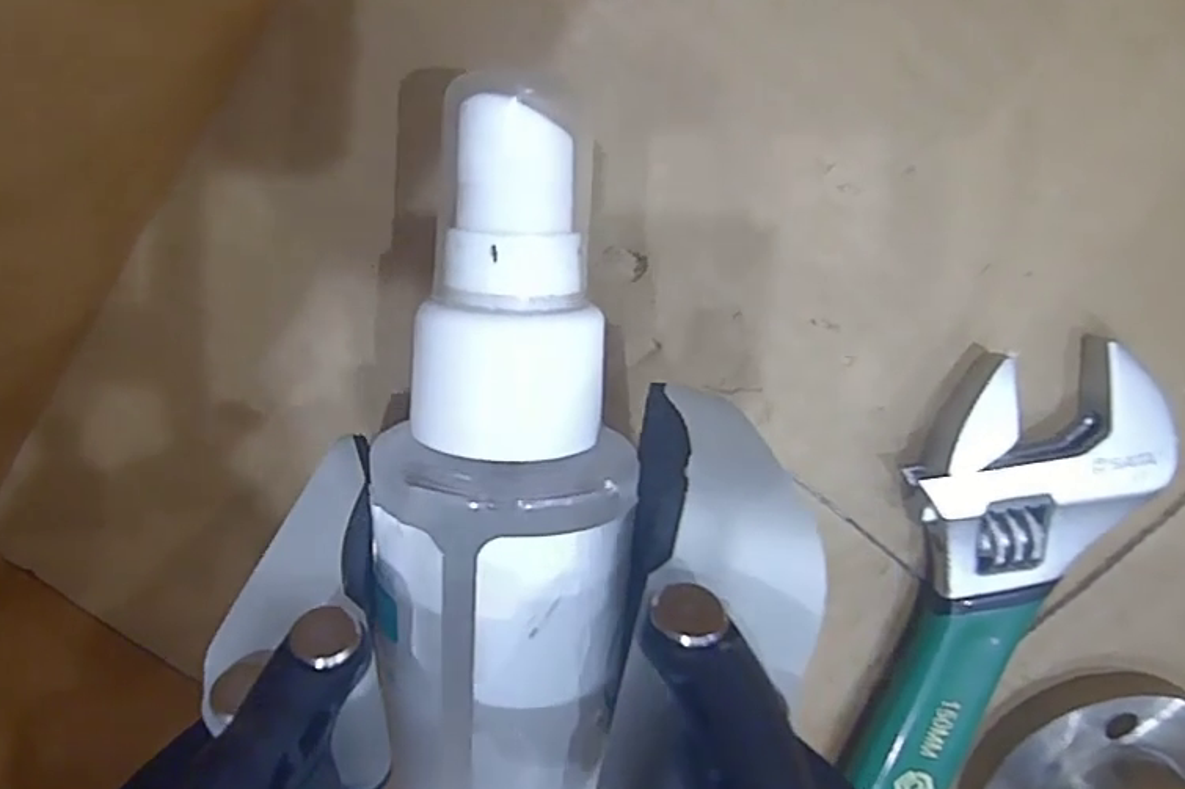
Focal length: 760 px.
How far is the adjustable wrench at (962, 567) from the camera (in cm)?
13.8
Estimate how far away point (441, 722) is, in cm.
10.6
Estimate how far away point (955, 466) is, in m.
0.126
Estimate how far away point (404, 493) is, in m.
0.103
